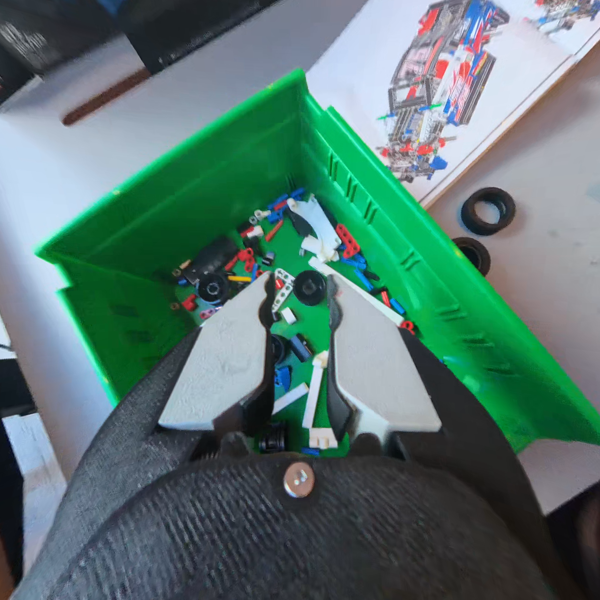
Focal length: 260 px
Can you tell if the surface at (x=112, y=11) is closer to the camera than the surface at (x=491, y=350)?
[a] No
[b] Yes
a
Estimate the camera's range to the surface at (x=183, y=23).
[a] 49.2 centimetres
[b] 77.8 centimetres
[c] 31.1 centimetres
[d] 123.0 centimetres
c
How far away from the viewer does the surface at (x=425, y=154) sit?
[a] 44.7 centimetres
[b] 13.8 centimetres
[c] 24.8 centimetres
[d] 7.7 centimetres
c
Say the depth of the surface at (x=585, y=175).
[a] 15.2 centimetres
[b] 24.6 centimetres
b
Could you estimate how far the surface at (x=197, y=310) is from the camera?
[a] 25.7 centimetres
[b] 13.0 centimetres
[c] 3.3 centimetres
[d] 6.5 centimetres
a
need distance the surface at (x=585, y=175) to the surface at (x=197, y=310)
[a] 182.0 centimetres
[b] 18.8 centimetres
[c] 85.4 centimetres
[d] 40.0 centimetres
d
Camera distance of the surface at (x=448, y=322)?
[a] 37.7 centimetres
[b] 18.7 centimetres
b
